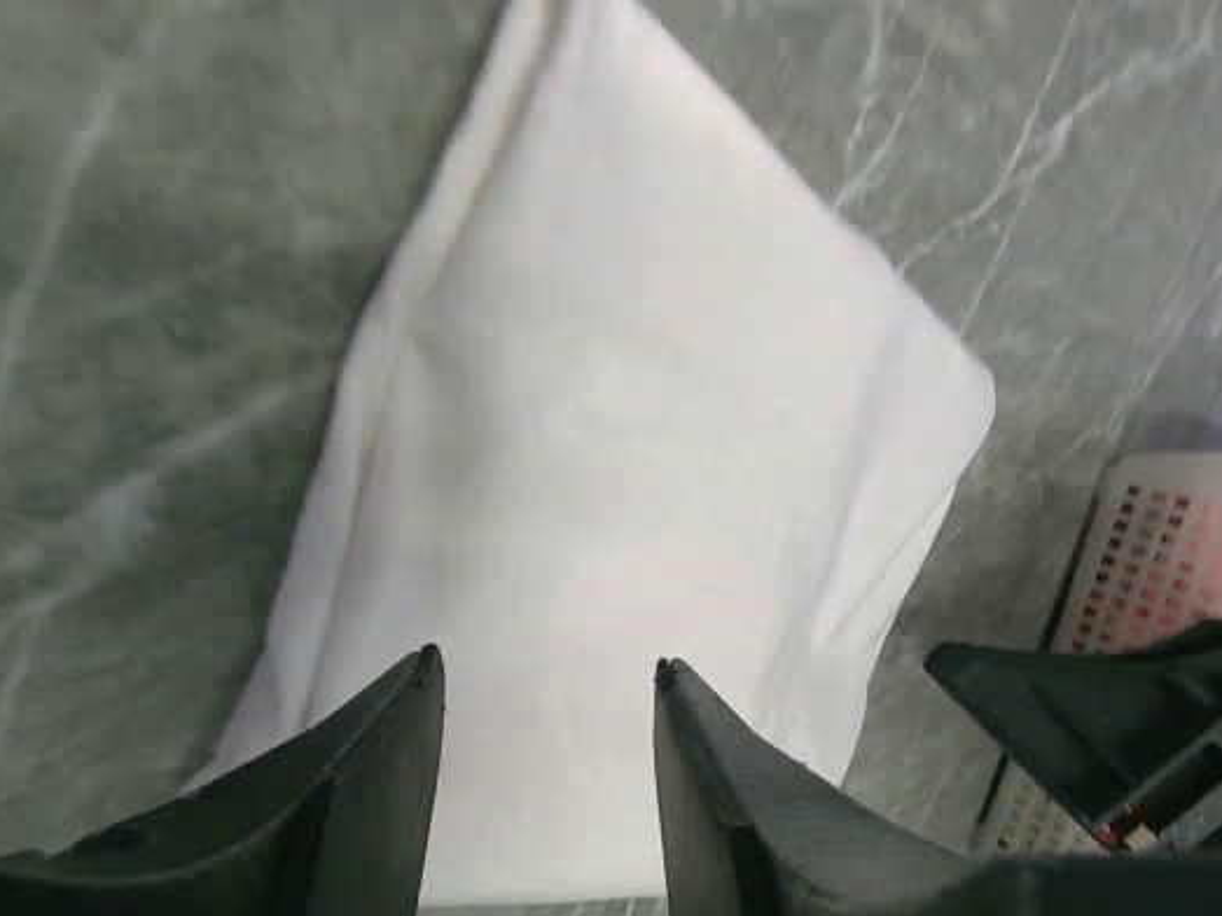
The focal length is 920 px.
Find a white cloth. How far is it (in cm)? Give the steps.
Location: (650, 419)
Edge pixels: (457, 900), (768, 145)
Size in pixels = √((768 - 457)² + (900 - 145)²) = 817 px
True size ≈ 22.1 cm
Depth = focal length · true size / size in pixels = 920 · 22.1 / 817 = 24.9 cm
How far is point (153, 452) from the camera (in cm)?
17.8
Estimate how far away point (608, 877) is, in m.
0.30
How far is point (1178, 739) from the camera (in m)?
0.33
